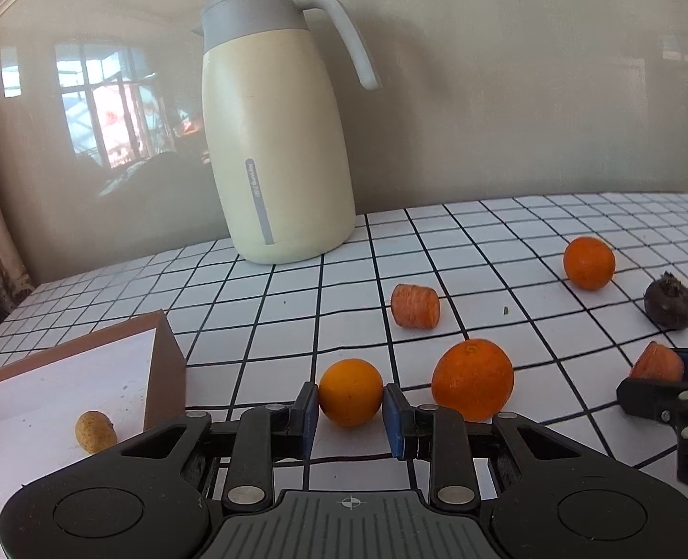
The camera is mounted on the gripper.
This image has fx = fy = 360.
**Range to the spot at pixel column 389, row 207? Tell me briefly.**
0.466 meters or so.

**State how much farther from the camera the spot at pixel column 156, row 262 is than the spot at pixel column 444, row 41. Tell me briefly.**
0.060 meters more distance.

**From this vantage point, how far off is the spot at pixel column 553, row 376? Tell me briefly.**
Estimated at 0.170 meters.

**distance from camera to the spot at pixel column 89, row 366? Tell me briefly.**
About 0.200 meters.

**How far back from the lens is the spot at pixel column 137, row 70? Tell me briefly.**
0.370 meters.

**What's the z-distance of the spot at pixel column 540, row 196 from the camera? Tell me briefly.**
Looks like 0.420 meters.

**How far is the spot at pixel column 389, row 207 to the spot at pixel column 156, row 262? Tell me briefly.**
Straight line: 0.315 meters.

